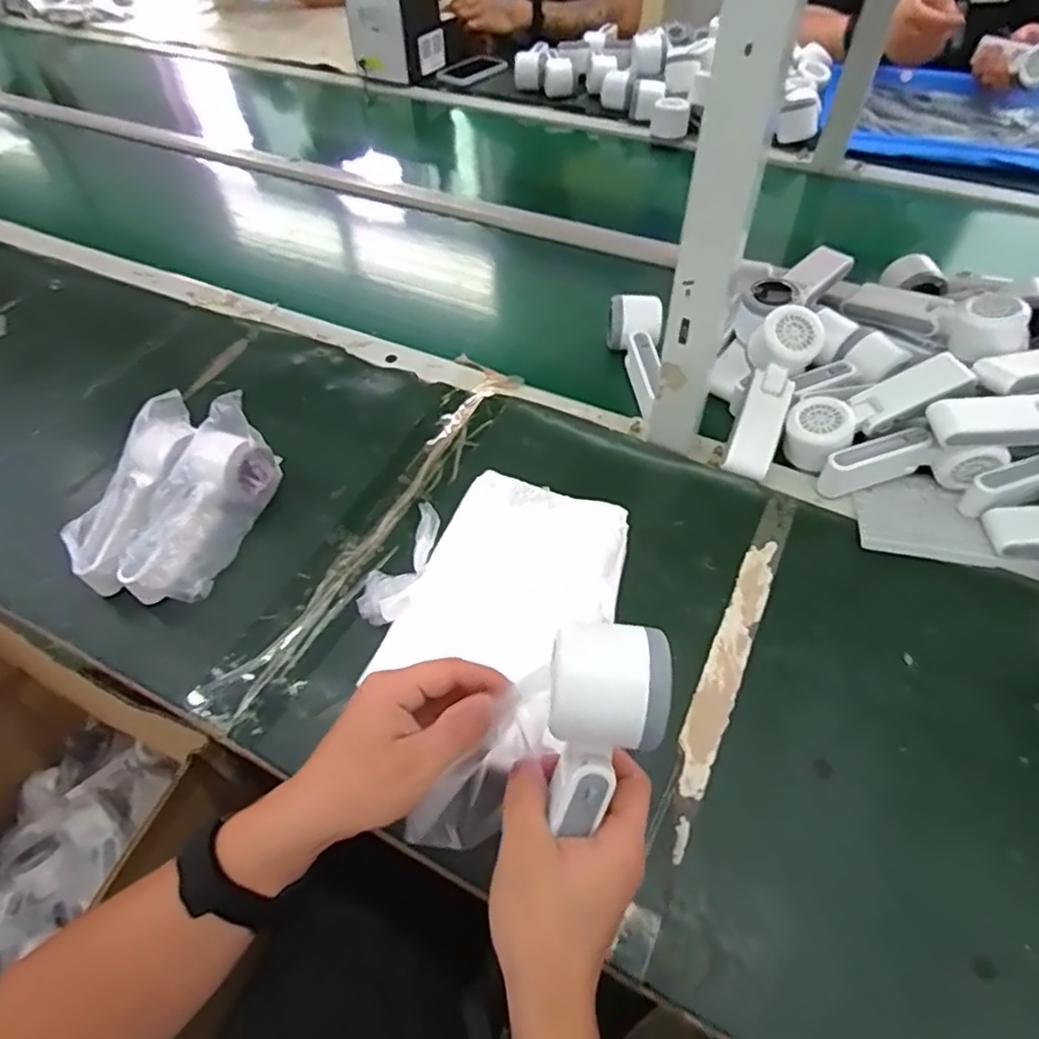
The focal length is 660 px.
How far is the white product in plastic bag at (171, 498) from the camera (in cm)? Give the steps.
Edge pixels: (240, 391), (105, 597)
Physical span ≈ 22.0 cm
Apparent span = √((240 - 105)² + (597 - 391)²) = 246 px
Depth = focal length × physical span / apparent span = 660 × 22.0 / 246 = 59.0 cm
